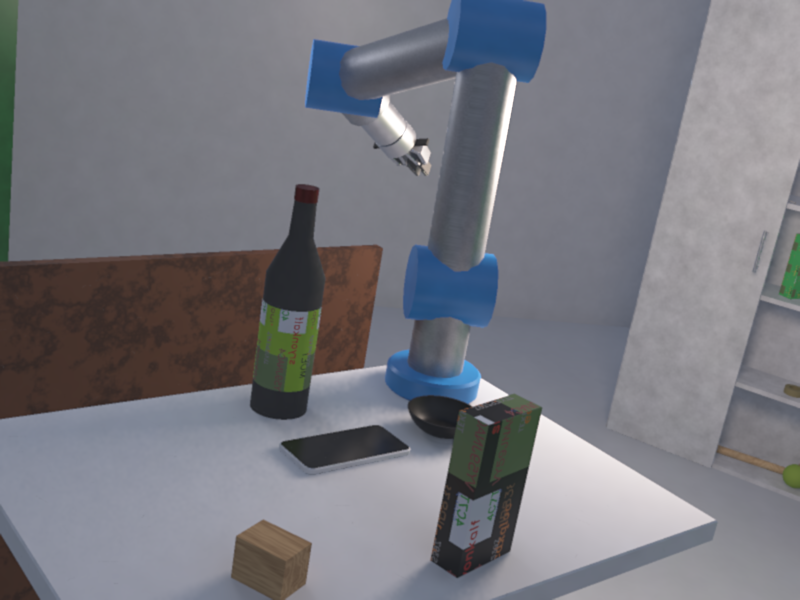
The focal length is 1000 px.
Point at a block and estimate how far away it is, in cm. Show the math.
Location: (271, 560)
Opposite edges: (235, 542), (306, 578)
Apparent size = √((306 − 235)² + (578 − 542)²) = 80 px
Real size ≈ 7.6 cm
Depth = focal length × real size / apparent size = 1000 × 7.6 / 80 = 95.0 cm
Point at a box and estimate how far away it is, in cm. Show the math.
Location: (485, 483)
Opposite edges: (464, 574), (503, 397)
Apparent size = √((503 − 464)² + (574 − 397)²) = 181 px
Real size ≈ 18.5 cm
Depth = focal length × real size / apparent size = 1000 × 18.5 / 181 = 102.2 cm
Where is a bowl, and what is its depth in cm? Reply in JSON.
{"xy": [436, 414], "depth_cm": 136.4}
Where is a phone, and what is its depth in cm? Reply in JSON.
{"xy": [343, 449], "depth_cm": 122.2}
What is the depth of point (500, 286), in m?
4.06
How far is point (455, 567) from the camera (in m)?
1.01
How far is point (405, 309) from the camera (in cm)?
142.3
